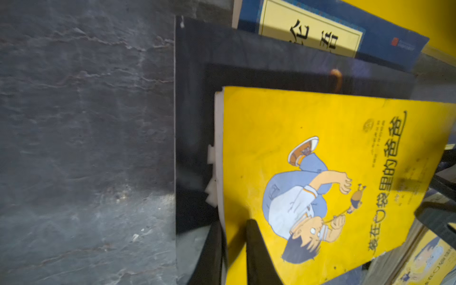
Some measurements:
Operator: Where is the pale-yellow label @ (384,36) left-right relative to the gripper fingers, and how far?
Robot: Right: 12.8cm
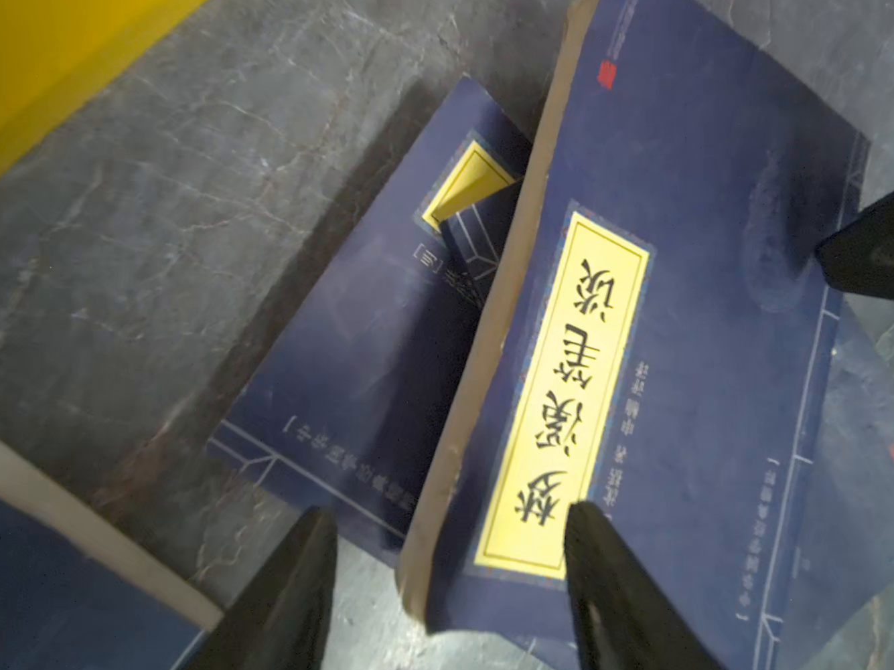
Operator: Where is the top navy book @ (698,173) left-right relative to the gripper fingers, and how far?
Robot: Right: 8.3cm
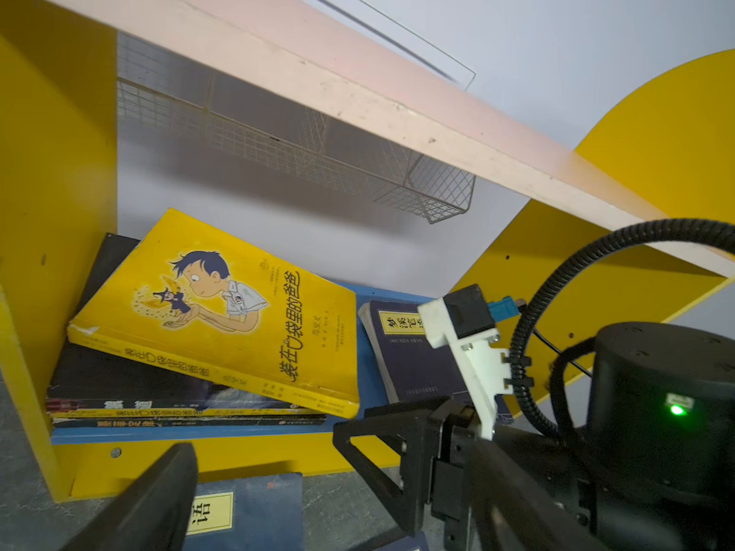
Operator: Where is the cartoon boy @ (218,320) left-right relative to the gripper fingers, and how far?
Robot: Left: 8.6cm
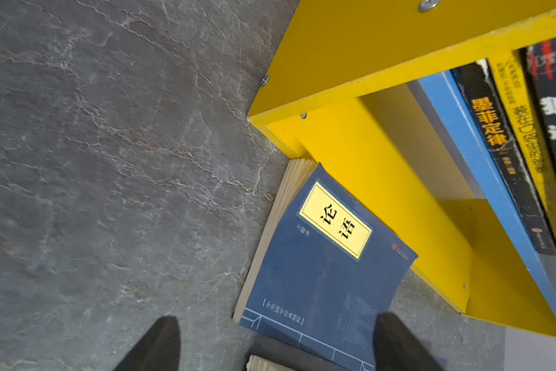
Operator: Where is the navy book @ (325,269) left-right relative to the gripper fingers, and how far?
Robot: Right: 5.0cm
